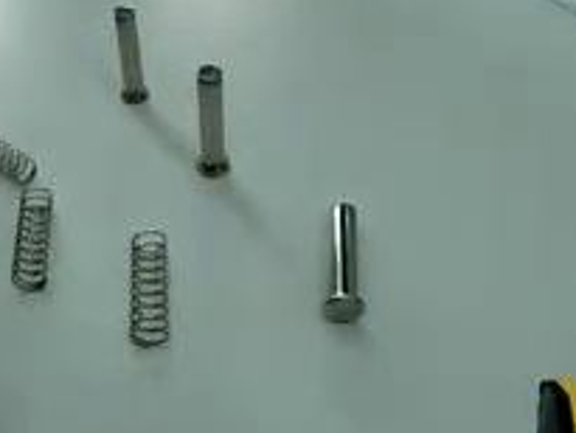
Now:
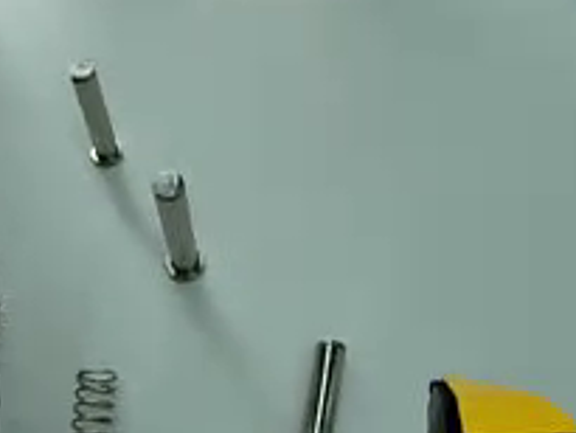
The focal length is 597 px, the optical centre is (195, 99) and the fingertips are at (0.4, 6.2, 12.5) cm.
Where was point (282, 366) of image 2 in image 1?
[306, 234]
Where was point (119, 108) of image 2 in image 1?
[144, 54]
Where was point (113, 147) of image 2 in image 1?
[141, 86]
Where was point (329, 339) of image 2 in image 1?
[341, 202]
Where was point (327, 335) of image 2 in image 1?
[339, 200]
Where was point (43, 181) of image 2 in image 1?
[77, 114]
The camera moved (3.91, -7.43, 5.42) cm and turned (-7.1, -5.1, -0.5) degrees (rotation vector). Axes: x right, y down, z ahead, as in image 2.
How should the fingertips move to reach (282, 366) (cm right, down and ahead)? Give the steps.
Match in image 1: (306, 234)
Lens distortion: too large to triangulate
Depth by eye ~ 21.1 cm
Right of the camera ~ 3.3 cm
Down from the camera ~ 10.2 cm
Offset = (right, down, depth) - fingertips = (3.3, 10.2, 21.1) - (0.4, 6.2, 12.5) = (2.9, 4.0, 8.6) cm
Between the fingers? no
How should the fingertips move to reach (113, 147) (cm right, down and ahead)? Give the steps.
Match in image 1: (141, 86)
Lens distortion: small
With the camera's turn undone = (141, 86) rotated by (7.1, 5.1, 0.5) degrees = (195, 11)
Parallax in y = 11 - 147 = -136 px
Pixels from centre = 11 - 99 = -88 px
Depth = (focal length * move down - pixels from centre * move ahead) / parallax = (597 * (-7.43) - (-88) * 5.42) / (-136) = (-4435.71 - (-476.96)) / (-136) = -3958.75 / (-136) = 29.1 cm
Right of the camera = (x - centre x) * depth / focal length = (113 - 195) * 29.1 / 597 = -4.0 cm
Down from the camera = (y - centre y) * depth / focal length = (147 - 99) * 29.1 / 597 = 2.3 cm
Offset = (right, down, depth) - fingertips = (-4.0, 2.3, 29.1) - (0.4, 6.2, 12.5) = (-4.4, -3.9, 16.6) cm
Between the fingers? no
